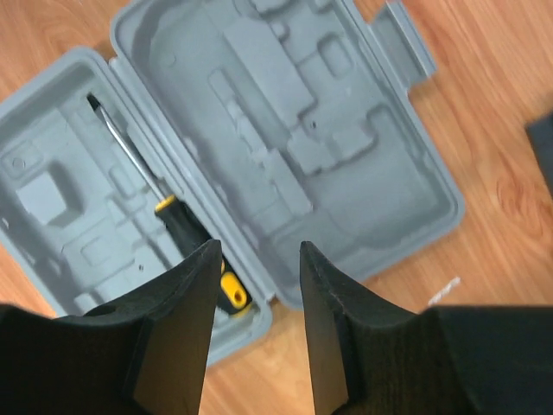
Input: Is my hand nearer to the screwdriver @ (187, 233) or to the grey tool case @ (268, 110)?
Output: The screwdriver.
